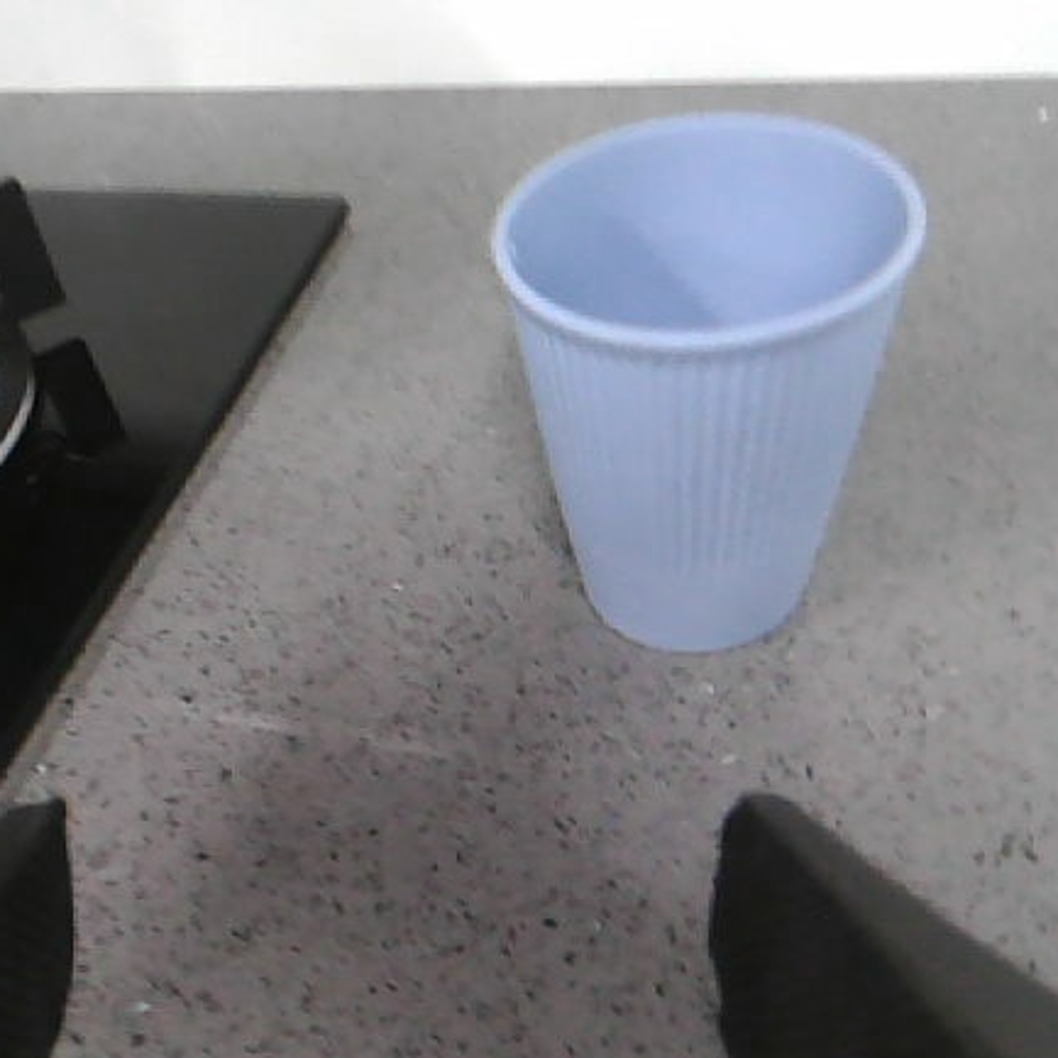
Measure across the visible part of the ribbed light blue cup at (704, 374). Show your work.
Physical size ≈ 7.7 cm
Opposite edges: (514, 309), (861, 428)
Size in the image = √((861 - 514)² + (428 - 309)²) = 367 px
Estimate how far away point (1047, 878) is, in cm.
24.6
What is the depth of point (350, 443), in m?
0.379
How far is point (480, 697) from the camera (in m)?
0.300
